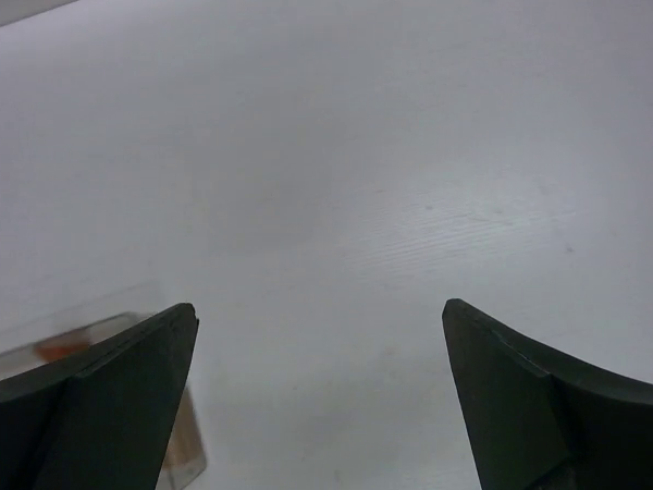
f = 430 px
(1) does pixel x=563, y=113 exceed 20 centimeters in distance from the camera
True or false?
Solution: true
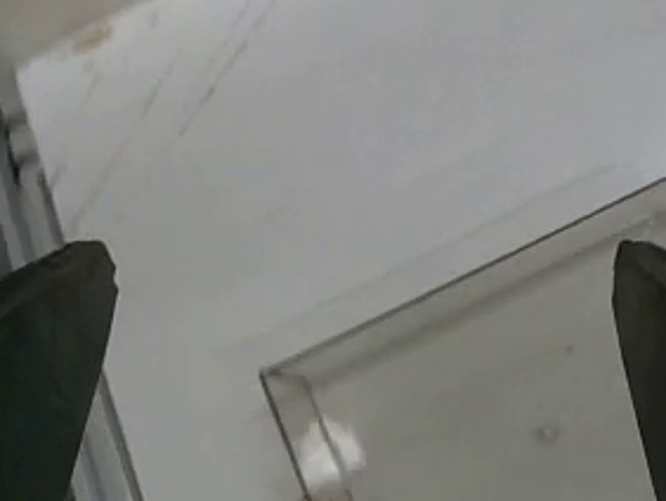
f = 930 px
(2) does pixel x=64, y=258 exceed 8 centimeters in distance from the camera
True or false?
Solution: true
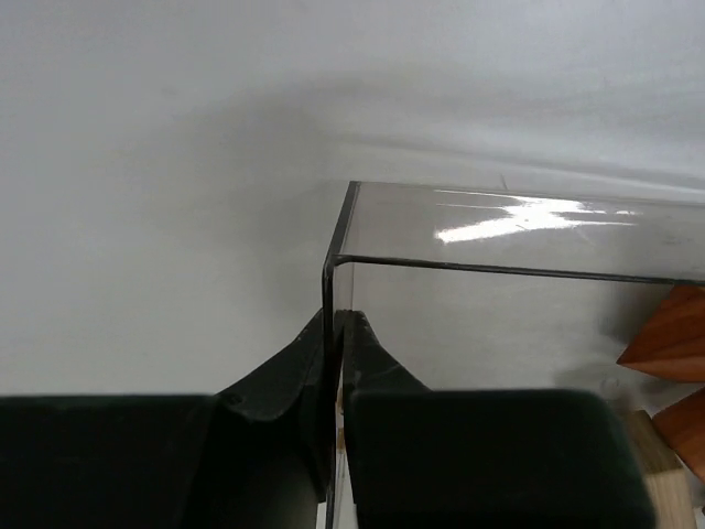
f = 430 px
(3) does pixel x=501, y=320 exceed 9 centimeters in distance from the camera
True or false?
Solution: true
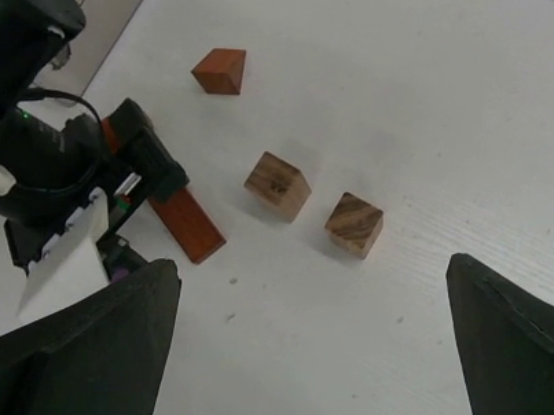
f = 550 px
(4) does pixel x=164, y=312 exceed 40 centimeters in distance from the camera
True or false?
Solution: false
